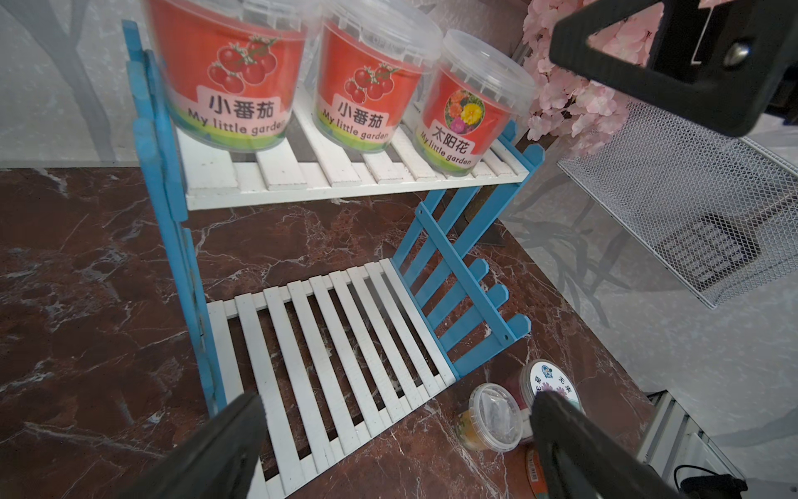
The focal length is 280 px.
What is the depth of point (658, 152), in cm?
51.4
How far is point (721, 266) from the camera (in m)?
0.441
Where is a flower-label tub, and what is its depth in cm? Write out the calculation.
Location: (469, 103)
Edge pixels: (429, 94), (509, 120)
Apparent size = sqrt((509 - 429)**2 + (120 - 94)**2) = 84 px
True size ~ 5.6 cm
Distance from the camera = focal length * true size / apparent size = 280 * 5.6 / 84 = 18.7 cm
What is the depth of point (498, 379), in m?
0.451
